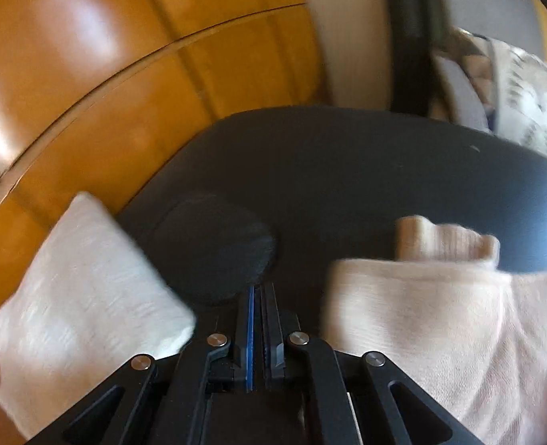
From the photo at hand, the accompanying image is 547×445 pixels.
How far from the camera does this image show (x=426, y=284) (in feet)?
0.425

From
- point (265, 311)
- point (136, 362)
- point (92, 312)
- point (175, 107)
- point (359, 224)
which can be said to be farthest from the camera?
point (175, 107)

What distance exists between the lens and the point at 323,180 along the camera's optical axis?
243mm

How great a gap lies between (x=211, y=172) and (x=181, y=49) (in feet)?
0.957

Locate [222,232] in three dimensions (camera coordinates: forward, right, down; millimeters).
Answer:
(230, -49, 9)

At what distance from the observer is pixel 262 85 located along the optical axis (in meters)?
0.602

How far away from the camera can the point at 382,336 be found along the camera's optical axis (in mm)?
116

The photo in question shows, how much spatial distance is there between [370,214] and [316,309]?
0.312ft

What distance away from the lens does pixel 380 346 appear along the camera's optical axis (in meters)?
0.112

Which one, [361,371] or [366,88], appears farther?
[366,88]

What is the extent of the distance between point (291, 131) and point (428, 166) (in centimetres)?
18.4

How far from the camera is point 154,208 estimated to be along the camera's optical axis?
0.284 metres

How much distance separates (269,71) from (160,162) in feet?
1.417

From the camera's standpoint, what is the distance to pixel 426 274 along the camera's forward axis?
0.134 meters

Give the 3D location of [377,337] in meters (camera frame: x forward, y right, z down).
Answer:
(0.117, 0.059, 0.063)

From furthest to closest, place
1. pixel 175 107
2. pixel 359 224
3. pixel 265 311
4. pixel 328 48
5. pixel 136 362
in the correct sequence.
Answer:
pixel 328 48
pixel 175 107
pixel 359 224
pixel 265 311
pixel 136 362

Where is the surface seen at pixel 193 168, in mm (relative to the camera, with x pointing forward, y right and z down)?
(319, -108, -75)

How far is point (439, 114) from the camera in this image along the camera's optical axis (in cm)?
60.5

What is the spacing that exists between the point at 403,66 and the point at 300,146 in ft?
2.214

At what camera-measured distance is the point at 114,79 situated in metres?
0.277

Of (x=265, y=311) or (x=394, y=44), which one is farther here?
(x=394, y=44)

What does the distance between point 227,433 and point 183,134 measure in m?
0.469

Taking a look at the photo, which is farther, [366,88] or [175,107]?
[366,88]
